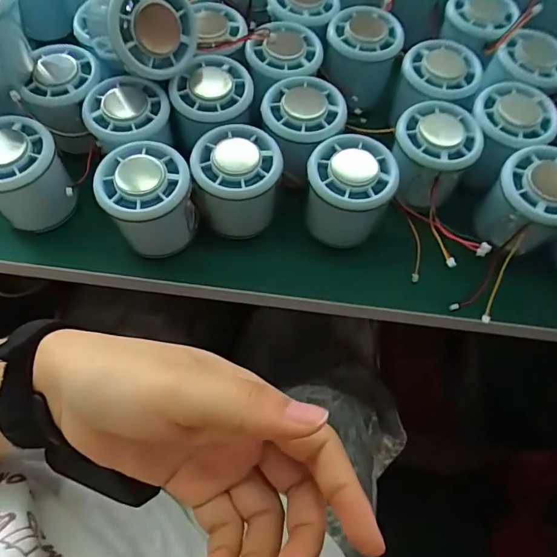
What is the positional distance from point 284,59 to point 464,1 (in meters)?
0.16

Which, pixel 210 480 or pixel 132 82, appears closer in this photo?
pixel 210 480

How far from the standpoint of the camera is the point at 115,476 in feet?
0.72

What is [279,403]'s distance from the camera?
0.539 ft

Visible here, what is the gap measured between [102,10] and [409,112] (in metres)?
0.22

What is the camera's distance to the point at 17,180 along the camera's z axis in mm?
270

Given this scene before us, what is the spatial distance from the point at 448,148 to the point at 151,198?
0.19m

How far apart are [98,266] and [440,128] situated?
0.25m

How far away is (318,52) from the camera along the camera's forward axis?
13.08 inches

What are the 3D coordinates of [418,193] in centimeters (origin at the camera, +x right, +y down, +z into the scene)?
(9.8, -6.0, 31.8)

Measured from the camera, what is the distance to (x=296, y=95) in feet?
1.02

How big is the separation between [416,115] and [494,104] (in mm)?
58

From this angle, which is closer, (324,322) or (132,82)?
(132,82)

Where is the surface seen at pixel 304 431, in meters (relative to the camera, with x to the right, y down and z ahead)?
(0.009, 0.054, 0.159)

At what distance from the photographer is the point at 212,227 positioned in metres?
0.31

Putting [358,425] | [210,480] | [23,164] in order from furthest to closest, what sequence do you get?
[358,425] → [23,164] → [210,480]

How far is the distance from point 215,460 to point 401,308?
0.541 feet

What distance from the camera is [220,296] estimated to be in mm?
324

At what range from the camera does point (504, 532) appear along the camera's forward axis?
2.810ft

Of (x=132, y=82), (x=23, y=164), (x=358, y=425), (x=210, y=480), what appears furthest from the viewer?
(x=358, y=425)

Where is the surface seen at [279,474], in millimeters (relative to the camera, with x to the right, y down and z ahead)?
(0, 89, 205)

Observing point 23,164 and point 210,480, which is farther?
point 23,164

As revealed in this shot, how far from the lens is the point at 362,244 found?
1.053 ft
